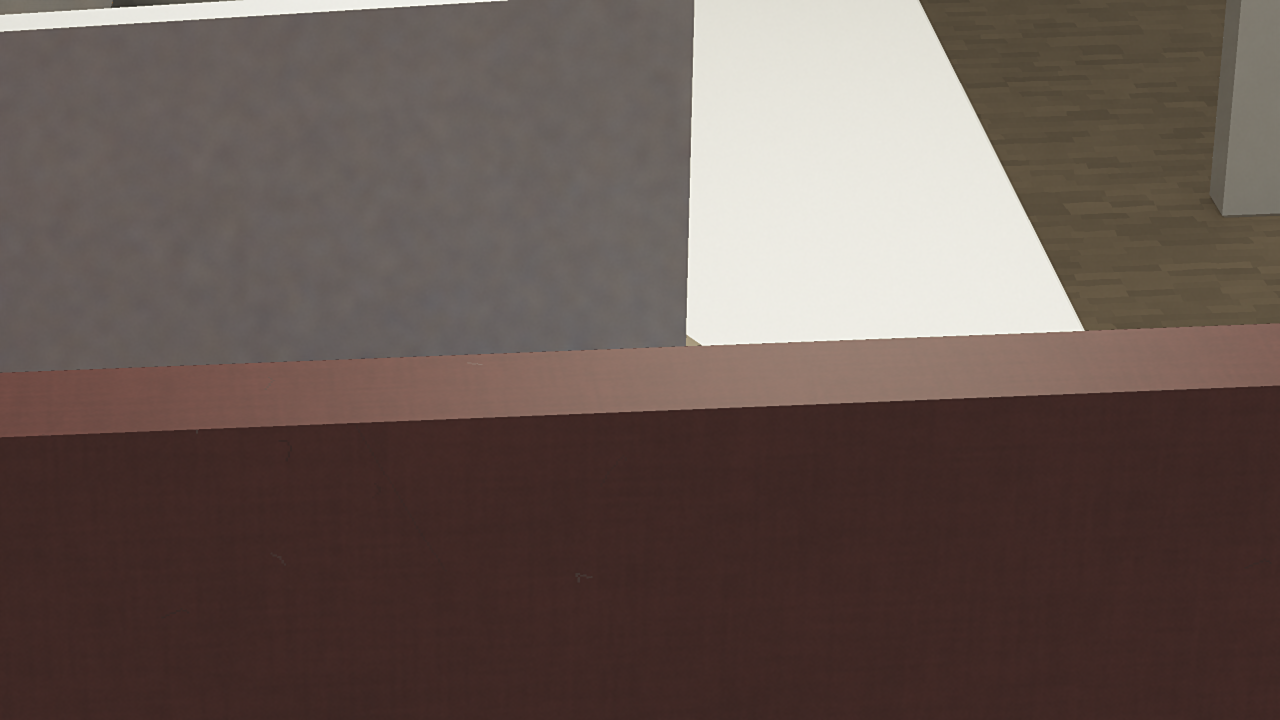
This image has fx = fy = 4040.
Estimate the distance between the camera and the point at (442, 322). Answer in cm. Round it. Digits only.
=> 114
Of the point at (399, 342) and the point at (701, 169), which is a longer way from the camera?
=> point at (701, 169)
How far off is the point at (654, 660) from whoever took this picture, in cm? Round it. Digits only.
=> 59
